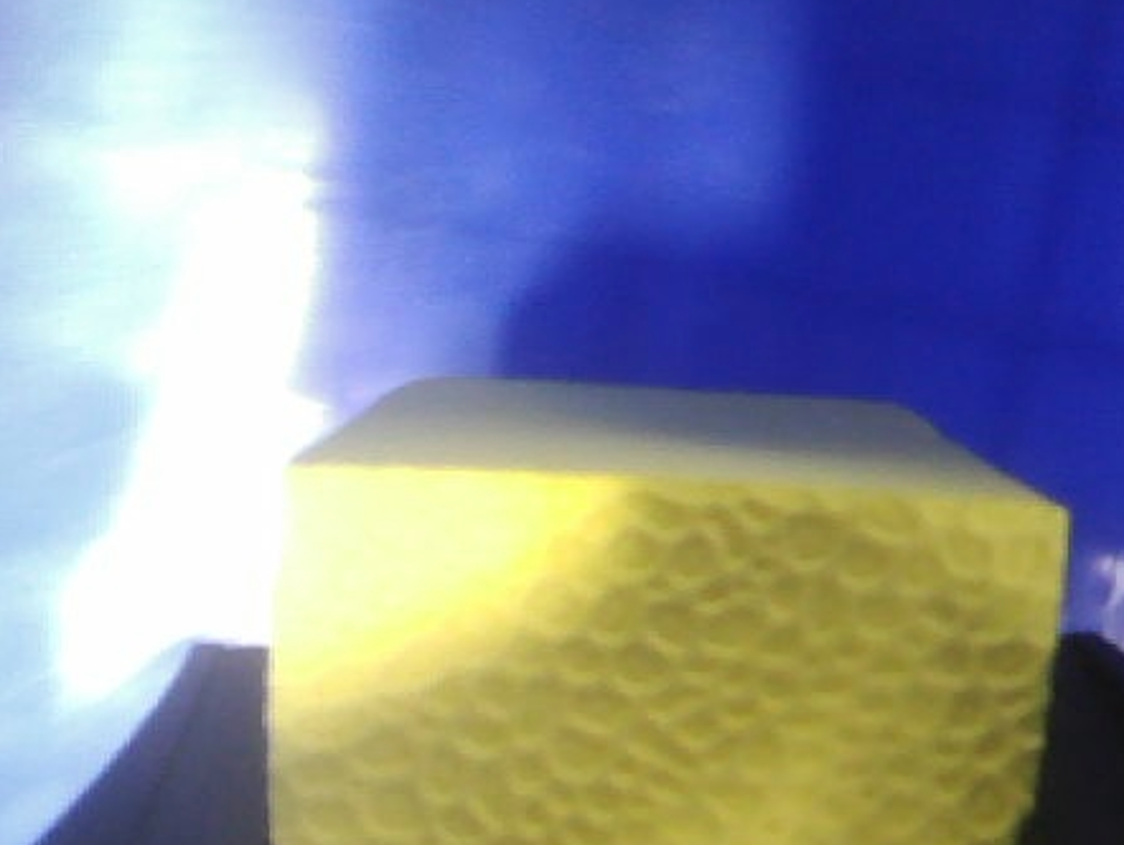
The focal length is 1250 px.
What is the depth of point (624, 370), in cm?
17.1
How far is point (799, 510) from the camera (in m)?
0.09
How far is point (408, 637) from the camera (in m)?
0.09
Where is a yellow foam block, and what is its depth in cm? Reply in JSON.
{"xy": [657, 683], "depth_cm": 8.9}
